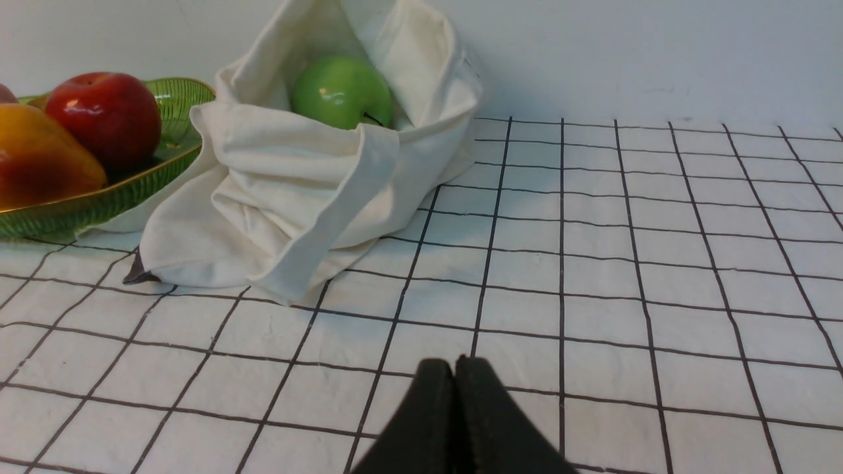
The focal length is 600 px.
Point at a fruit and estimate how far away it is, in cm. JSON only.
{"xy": [51, 170], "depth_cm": 38.6}
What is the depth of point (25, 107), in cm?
38.4
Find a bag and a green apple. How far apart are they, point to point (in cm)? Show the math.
Bag: pixel (305, 188), depth ≈ 36.2 cm
Green apple: pixel (340, 87), depth ≈ 44.7 cm
Difference across the image ≈ 8.4 cm
Depth difference = 44.7 − 36.2 = 8.5 cm
Distance = √(difference across the image² + depth difference²) = √(8.4² + 8.5²) = 12.0 cm
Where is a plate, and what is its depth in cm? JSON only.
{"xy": [80, 211], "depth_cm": 38.8}
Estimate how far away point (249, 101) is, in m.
0.41
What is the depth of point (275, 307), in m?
0.35
